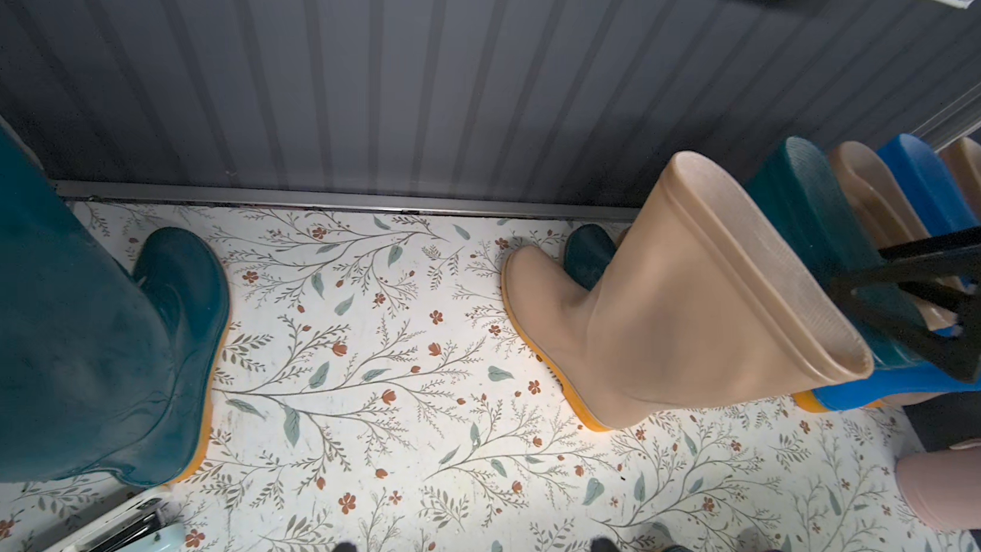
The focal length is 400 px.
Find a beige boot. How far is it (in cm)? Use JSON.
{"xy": [706, 323], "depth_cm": 29.0}
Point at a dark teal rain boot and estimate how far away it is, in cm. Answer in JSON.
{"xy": [58, 355], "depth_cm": 20.0}
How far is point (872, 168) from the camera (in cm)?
32.8
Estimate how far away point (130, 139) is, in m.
0.43
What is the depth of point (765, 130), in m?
0.56
